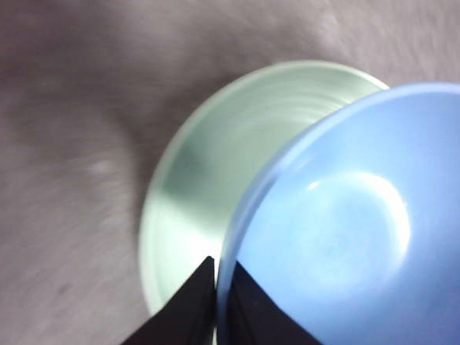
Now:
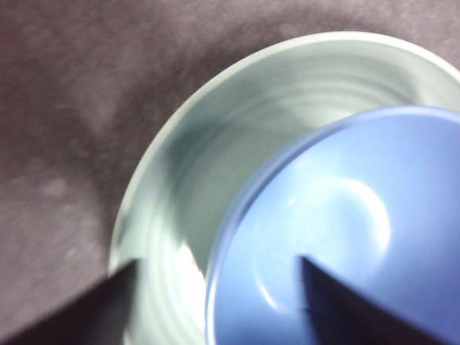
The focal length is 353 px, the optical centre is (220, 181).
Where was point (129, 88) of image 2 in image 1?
[161, 95]
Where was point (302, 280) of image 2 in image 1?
on the gripper
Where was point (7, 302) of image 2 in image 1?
[55, 259]
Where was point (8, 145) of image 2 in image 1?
[69, 132]
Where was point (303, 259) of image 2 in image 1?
on the gripper
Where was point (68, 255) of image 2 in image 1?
[107, 222]
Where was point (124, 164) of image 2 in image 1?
[154, 152]
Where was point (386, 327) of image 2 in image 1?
on the gripper
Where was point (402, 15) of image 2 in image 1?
[356, 55]
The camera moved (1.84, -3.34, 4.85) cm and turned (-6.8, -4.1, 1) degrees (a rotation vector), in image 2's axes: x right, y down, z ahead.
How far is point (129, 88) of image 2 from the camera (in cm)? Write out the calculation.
In image 1: (161, 95)
Lens distortion: small
With the camera's turn undone = (161, 95) rotated by (6.8, 4.1, -1) degrees = (183, 51)
Parallax in x = 183 - 129 = 54 px
Pixels from centre = 183 - 220 = -37 px
Depth = (focal length * move right - pixels from centre * move ahead) / parallax = (353 * 1.84 - (-37) * 4.85) / 54 = (649.52 - (-179.45)) / 54 = 828.97 / 54 = 15.4 cm
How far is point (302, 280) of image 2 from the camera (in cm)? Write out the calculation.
In image 1: it moves with the camera, so can't triangulate
Depth by eye ≈ 10.9 cm
